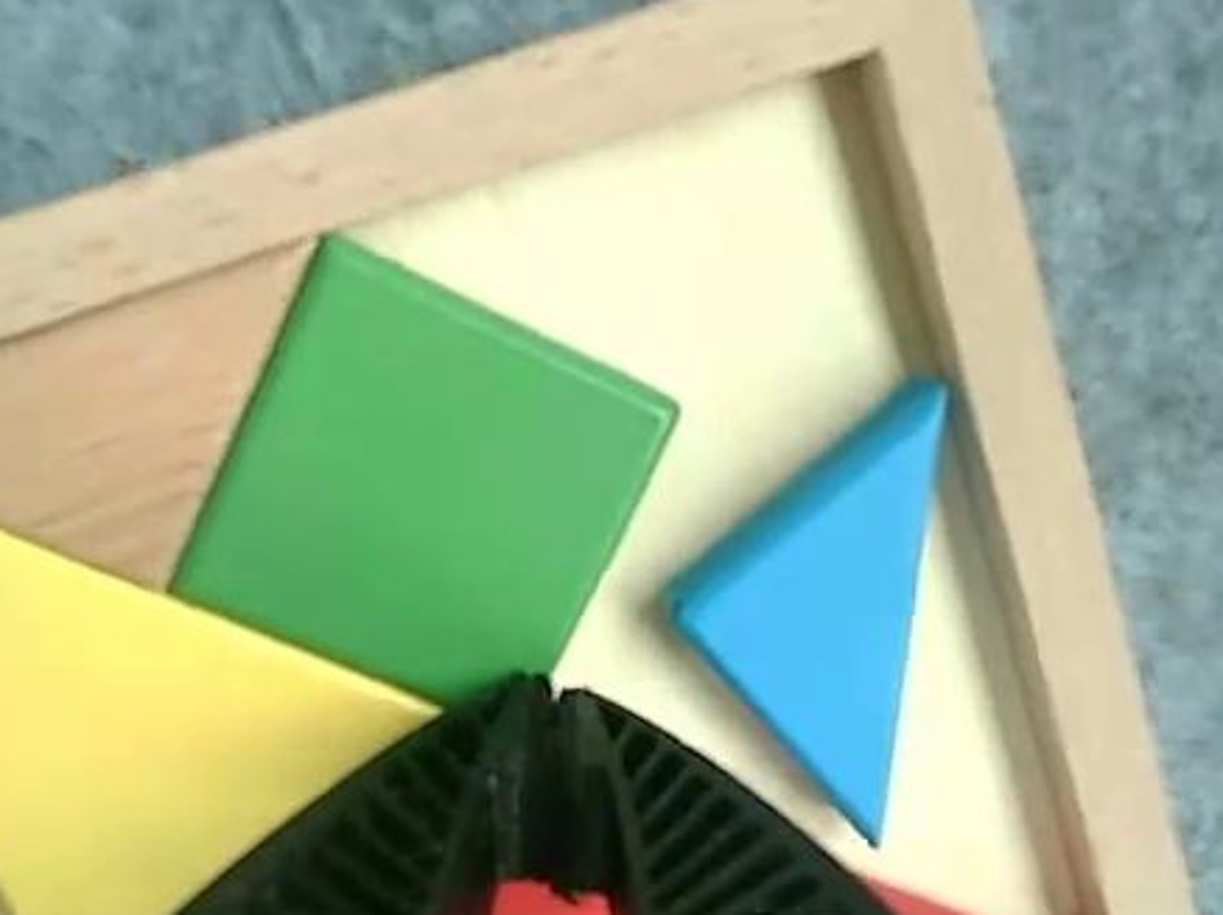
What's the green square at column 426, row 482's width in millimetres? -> It's about 35mm across.
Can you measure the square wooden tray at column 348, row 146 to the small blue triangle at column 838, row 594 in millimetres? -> Somewhere around 60mm.
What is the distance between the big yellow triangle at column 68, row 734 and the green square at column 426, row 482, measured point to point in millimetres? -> The distance is about 39mm.
